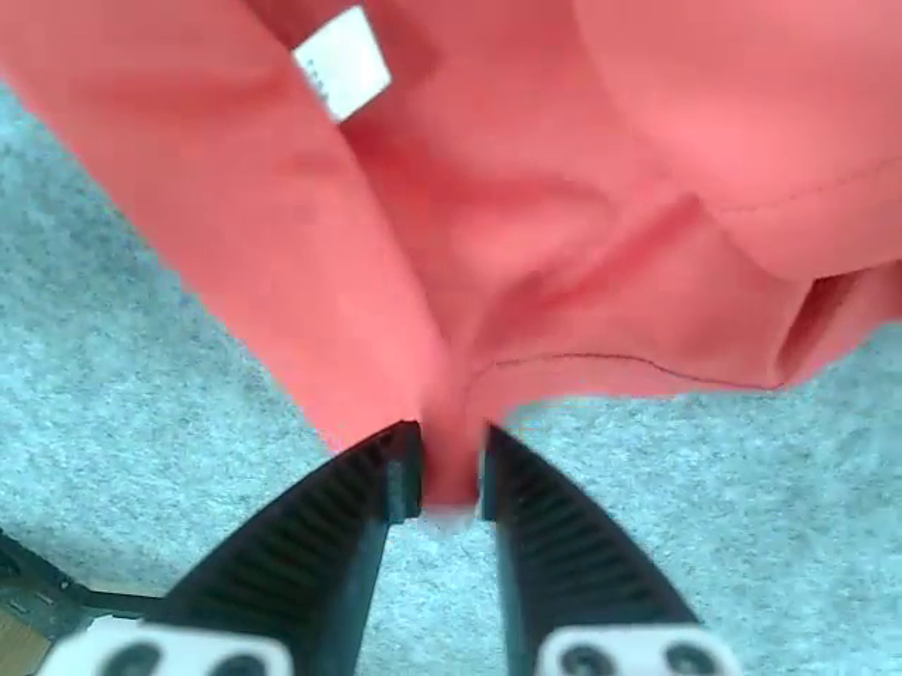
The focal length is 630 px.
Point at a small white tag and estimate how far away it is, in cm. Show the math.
Pixel: (340, 59)
Opposite edges: (313, 86), (376, 44)
Apparent span = √((376 − 313)² + (86 − 44)²) = 76 px
Real span ≈ 1.4 cm
Distance from the camera = focal length × real span / apparent span = 630 × 1.4 / 76 = 11.6 cm
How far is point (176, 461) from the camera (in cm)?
20.1
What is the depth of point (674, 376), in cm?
15.2
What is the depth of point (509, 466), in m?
0.12
